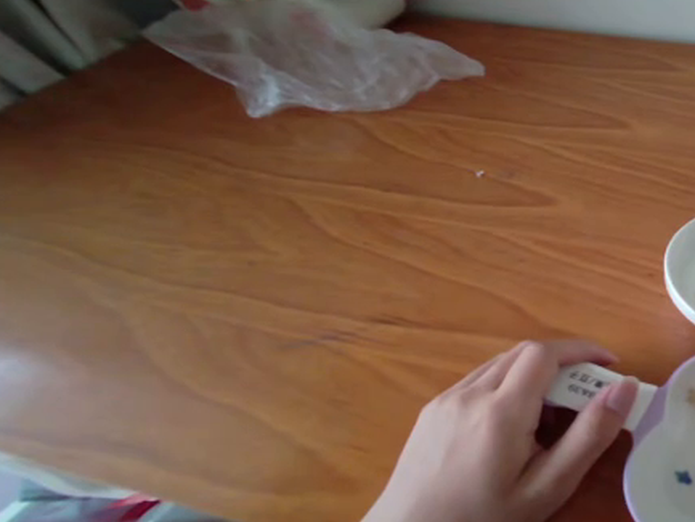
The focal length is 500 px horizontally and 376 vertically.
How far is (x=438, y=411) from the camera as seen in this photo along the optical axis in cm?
24.9

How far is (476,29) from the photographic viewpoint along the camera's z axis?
0.564 metres

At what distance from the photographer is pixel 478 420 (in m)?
0.222

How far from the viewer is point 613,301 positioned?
0.284m

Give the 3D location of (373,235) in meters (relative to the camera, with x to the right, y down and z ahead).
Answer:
(0.016, -0.024, 0.403)

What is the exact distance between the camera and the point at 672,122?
1.176ft

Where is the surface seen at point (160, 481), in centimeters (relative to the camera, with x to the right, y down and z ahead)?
(-8.2, 14.8, 34.4)

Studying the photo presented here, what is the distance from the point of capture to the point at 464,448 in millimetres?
219

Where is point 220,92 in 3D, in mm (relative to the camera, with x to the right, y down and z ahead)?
(-110, -219, 617)

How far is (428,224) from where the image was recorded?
1.279 ft

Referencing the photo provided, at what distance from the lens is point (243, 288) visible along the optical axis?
41.4cm

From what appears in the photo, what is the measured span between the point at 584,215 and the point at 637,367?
0.496ft

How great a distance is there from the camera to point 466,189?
39.6 cm
